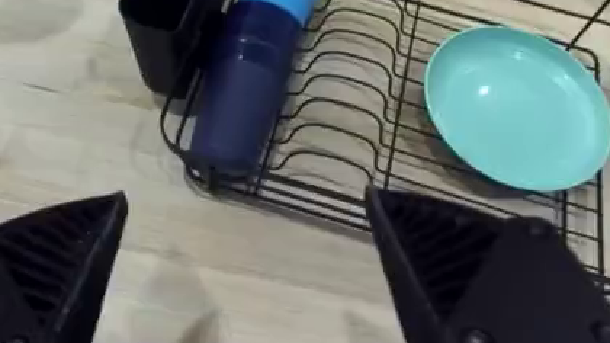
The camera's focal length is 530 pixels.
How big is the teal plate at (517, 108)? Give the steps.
True size ≈ 17.6 cm
Edges: (435, 50), (601, 166)
Apparent size = √((601 - 435)² + (166 - 50)²) = 203 px
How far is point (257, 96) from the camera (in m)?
0.424
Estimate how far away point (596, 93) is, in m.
0.503
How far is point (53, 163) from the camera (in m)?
0.476
